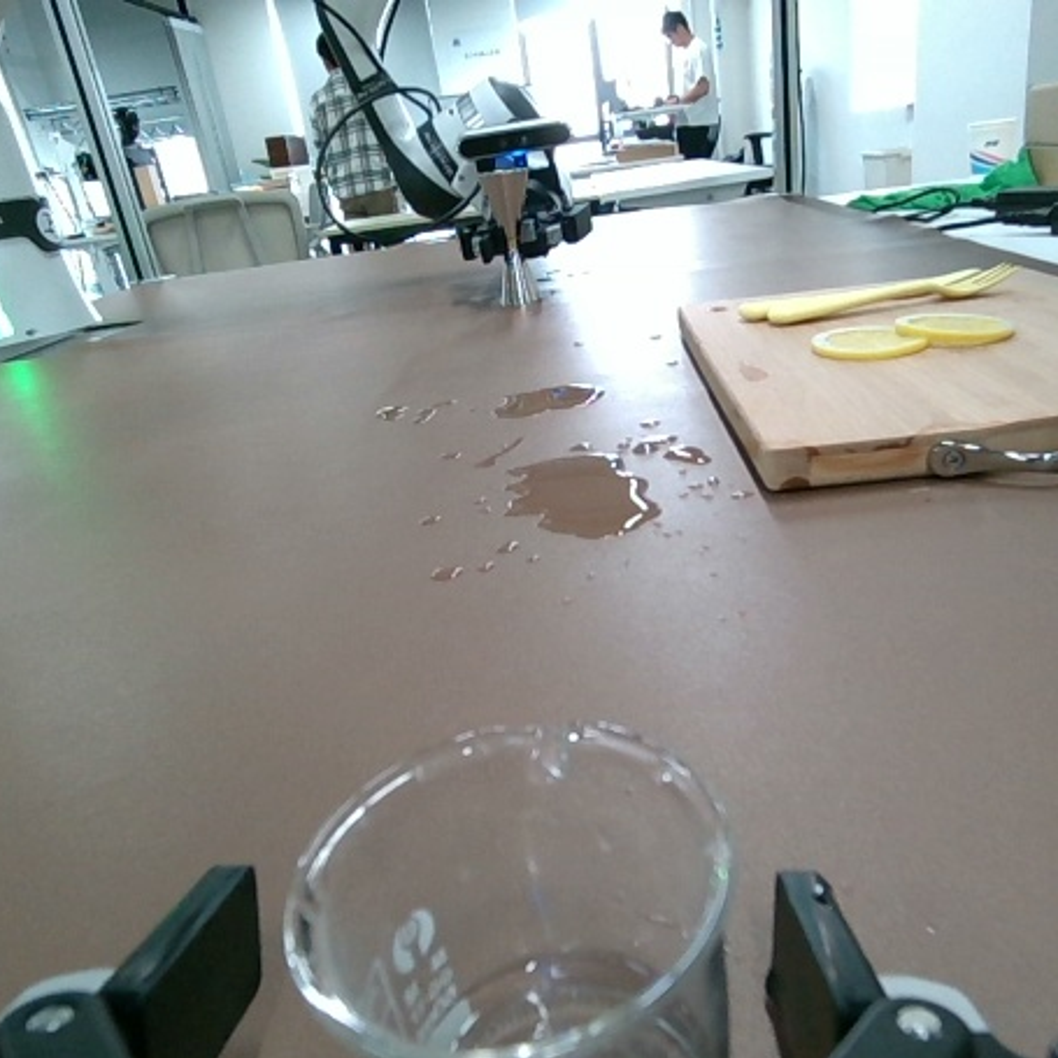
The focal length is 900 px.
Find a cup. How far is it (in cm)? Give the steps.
Position in the image: (503, 917)
Opposite edges: (287, 919), (724, 919)
Apparent size = 724 − 287 = 437 px
True size ≈ 7.2 cm
Depth = focal length × true size / apparent size = 900 × 7.2 / 437 = 14.8 cm
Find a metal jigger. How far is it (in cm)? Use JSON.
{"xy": [503, 187], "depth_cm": 82.5}
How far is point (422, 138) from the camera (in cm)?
88.2
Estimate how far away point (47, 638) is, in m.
0.31
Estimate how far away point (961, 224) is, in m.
0.95
